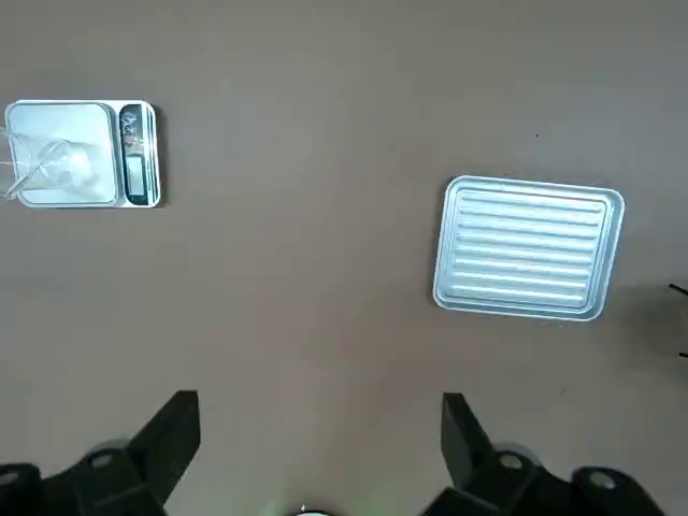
the ribbed silver tray seen at (527, 247) width across = 25.6 cm
